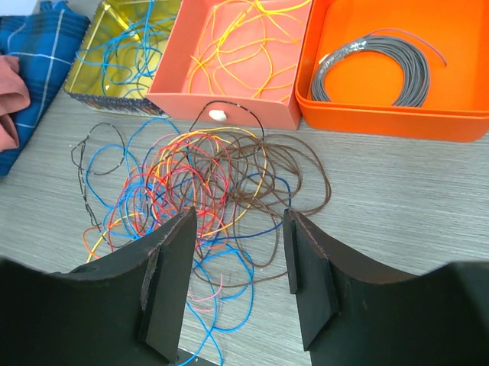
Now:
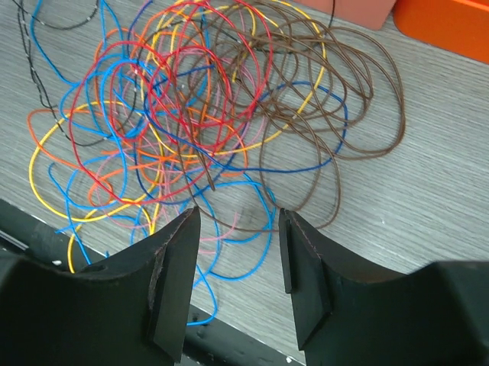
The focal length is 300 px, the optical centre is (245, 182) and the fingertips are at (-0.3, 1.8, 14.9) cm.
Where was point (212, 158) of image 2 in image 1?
[204, 239]
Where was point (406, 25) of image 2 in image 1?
[313, 122]
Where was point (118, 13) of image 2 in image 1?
[136, 157]
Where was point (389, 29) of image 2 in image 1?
[304, 128]
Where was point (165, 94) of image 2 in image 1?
[167, 201]
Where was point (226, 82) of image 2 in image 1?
[205, 185]
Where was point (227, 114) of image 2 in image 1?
[208, 206]
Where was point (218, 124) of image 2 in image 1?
[203, 213]
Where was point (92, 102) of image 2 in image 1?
[123, 216]
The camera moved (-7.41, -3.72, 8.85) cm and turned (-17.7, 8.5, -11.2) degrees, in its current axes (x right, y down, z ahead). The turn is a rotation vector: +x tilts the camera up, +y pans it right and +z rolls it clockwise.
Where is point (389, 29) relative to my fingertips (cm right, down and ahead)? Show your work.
In image 1: (304, 128)
Lens distortion: small
Without the rotation = (304, 128) rotated by (17.7, -8.5, 11.2) degrees = (282, 36)
Disparity in x = 282 - 389 = -107 px
Pixels from centre = 282 - 245 = 37 px
Depth = (focal length × move right - pixels from centre × move ahead) / disparity = (300 × (-7.41) - 37 × 8.85) / (-107) = (-2223 - 327.45) / (-107) = -2550.45 / (-107) = 23.8 cm
Right of the camera ≈ 11.5 cm
Down from the camera ≈ -12.4 cm
Offset = (right, down, depth) - fingertips = (11.5, -12.4, 23.8) - (-0.3, 1.8, 14.9) = (11.8, -14.2, 8.9) cm
Would the fingertips close on that exact spot? no
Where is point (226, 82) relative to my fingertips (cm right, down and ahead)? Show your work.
In image 1: (205, 185)
Lens distortion: small
Without the rotation = (205, 185) rotated by (17.7, -8.5, 11.2) degrees = (165, 75)
Disparity in x = 165 - 226 = -61 px
Pixels from centre = 165 - 245 = -80 px
Depth = (focal length × move right - pixels from centre × move ahead) / disparity = (300 × (-7.41) - (-80) × 8.85) / (-61) = (-2223 - (-708)) / (-61) = -1515 / (-61) = 24.8 cm
Right of the camera = (x - centre x) × depth / focal length = (226 - 245) × 24.8 / 300 = -1.6 cm
Down from the camera = (y - centre y) × depth / focal length = (82 - 182) × 24.8 / 300 = -8.3 cm
Offset = (right, down, depth) - fingertips = (-1.6, -8.3, 24.8) - (-0.3, 1.8, 14.9) = (-1.3, -10.1, 9.9) cm
Would the fingertips close on that exact spot? no
